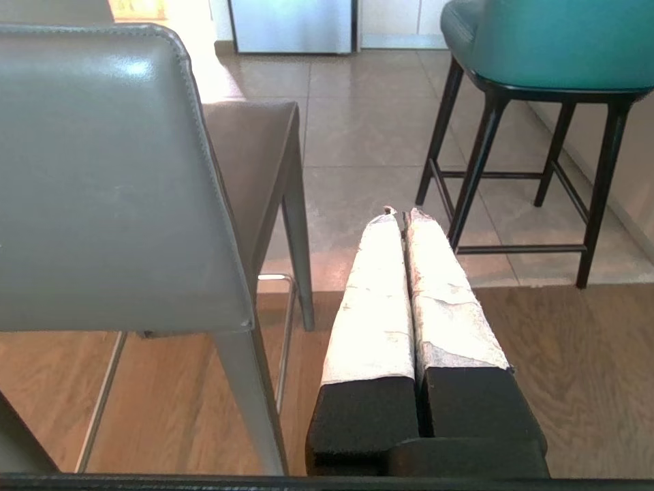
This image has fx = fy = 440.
Tell me the distance from the viewpoint to point column 151, row 413. Report lengths in cm. Digits only. -> 92.1
Camera-wise, point column 231, row 221 or point column 287, row 122, which is closer? -> point column 231, row 221
What's the distance to point column 193, row 270 from the camera position in cm? Digits only. -> 35.7
Kindly provide the distance between point column 287, row 122 and point column 603, row 438. Report lengths in cm. Digits only. -> 85.6
Measure how far point column 193, row 270 and point column 231, row 221 are from each other. Report lengths in cm. Digits only. -> 5.6
From where this photo was taken, how far away is point column 603, row 438 in cm? Digits only. -> 83.9
camera to point column 579, row 299 distance pls
Report lengths in cm. Digits only. -> 110.2
